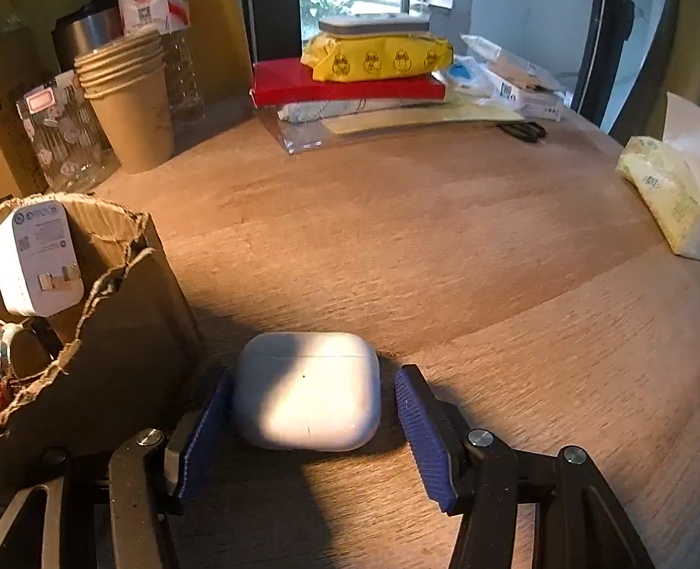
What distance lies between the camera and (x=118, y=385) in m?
0.081

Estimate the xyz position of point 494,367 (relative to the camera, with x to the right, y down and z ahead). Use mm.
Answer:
(63, 36, 135)

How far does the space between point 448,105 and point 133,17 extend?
0.989 feet

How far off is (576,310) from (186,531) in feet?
0.672

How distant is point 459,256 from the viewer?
0.579 feet

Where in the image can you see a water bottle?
[158,24]

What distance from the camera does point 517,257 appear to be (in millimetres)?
177

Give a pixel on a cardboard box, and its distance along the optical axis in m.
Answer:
(125, 318), 0.079 m

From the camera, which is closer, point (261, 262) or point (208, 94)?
point (261, 262)

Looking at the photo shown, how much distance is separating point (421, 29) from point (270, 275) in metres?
0.264

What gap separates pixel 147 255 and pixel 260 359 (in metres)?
0.051

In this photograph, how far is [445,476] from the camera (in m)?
0.068

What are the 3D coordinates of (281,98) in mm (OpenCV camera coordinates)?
(-56, -161, 258)

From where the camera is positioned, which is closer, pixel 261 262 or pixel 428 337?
pixel 428 337

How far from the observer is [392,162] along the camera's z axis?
234 millimetres

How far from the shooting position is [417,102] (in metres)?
0.288

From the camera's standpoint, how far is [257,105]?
0.257 m

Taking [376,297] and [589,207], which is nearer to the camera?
[376,297]

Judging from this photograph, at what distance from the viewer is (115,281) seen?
0.073 meters

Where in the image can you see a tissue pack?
(677,195)
